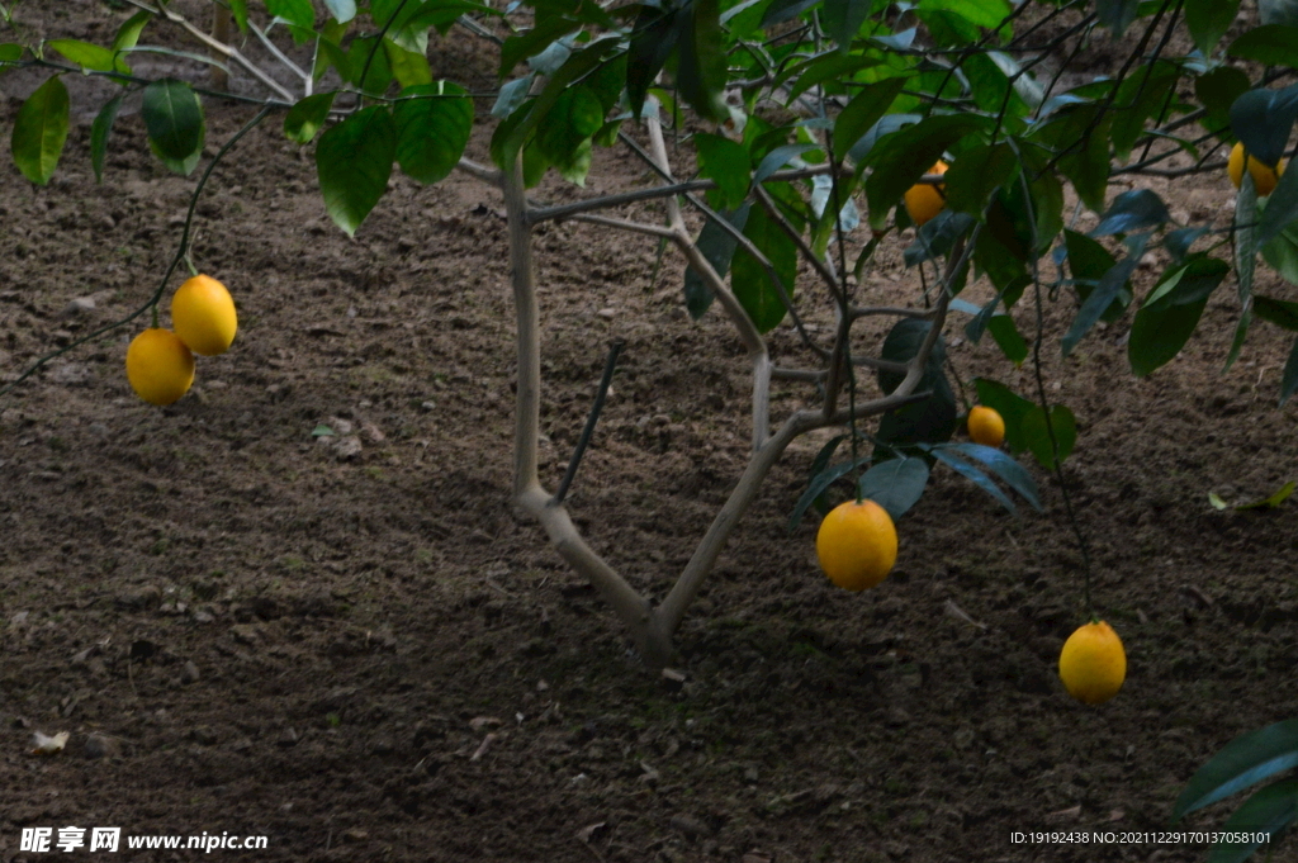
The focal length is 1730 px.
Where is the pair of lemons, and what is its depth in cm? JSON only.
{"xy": [180, 344], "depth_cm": 170.1}
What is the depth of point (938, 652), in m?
1.77
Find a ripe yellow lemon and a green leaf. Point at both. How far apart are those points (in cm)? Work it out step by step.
Ripe yellow lemon: at (857, 545), depth ≈ 145.1 cm
Green leaf: at (356, 165), depth ≈ 140.2 cm
Difference across the image ≈ 51.7 cm
Depth difference = 145.1 - 140.2 = 4.9 cm
Distance = √(difference across the image² + depth difference²) = √(51.7² + 4.9²) = 51.9 cm
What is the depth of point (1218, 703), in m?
1.66
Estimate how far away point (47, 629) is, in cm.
186.3
